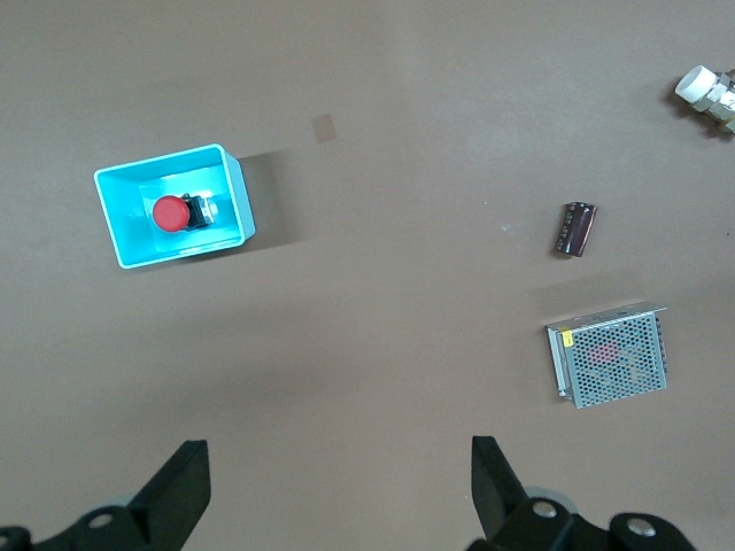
Suppose the planner flips the frame vertically. Which side, right or left, holds the red button at (x=169, y=209)?
Answer:
Left.
When adding a border on one side to centre the cyan-blue square plastic bin at (x=208, y=172), which side gets the border, right or left?
Answer:
Left.
Compared with panning right, does panning the camera left carry more or less chance of the red button at (x=169, y=209) blocking the middle of the view?
Answer:
More.
